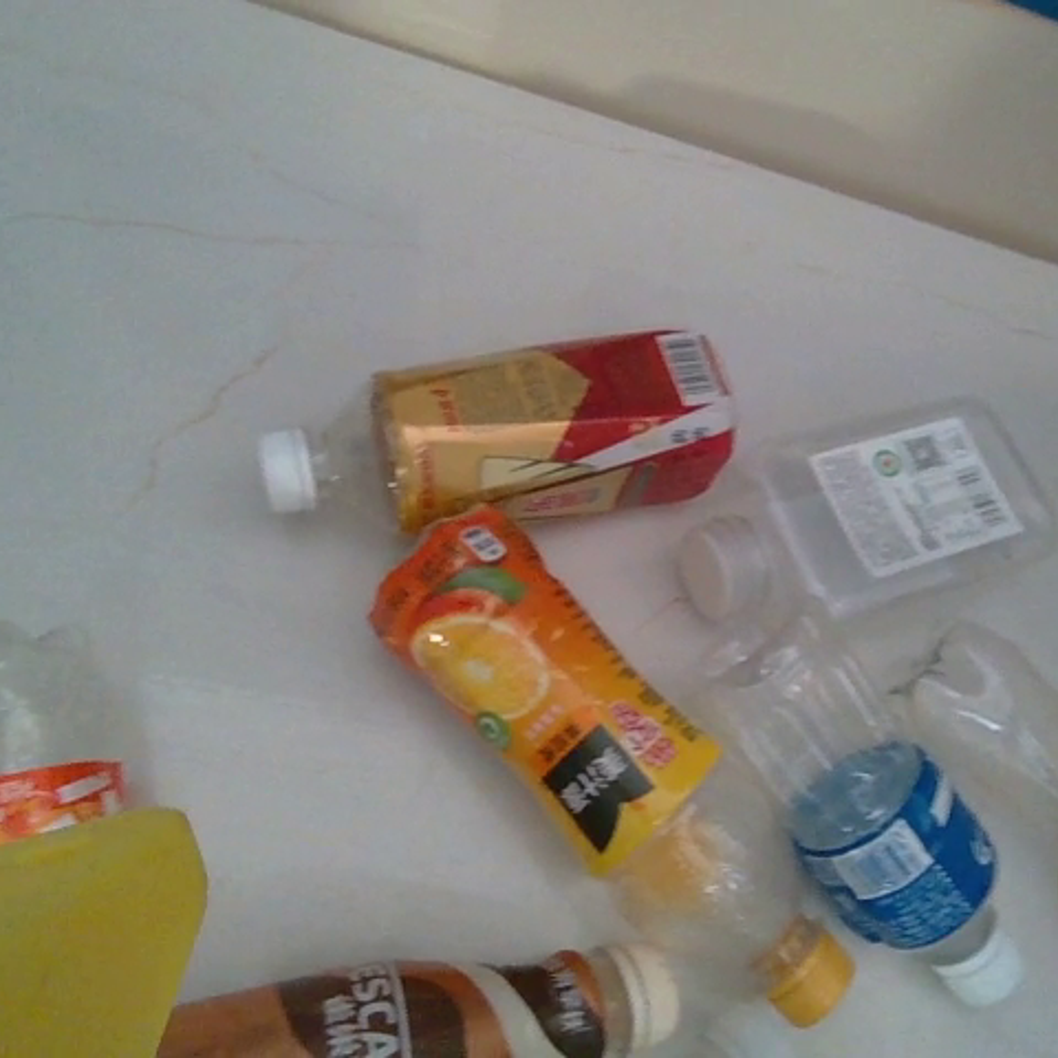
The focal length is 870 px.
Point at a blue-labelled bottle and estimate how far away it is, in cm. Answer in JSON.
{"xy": [893, 838], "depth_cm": 28.8}
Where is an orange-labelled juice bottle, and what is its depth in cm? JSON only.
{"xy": [541, 717], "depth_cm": 28.3}
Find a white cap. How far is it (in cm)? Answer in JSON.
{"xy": [289, 472], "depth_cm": 31.1}
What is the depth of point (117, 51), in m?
0.435
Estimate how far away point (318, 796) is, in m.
0.306
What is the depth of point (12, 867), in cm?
7.6
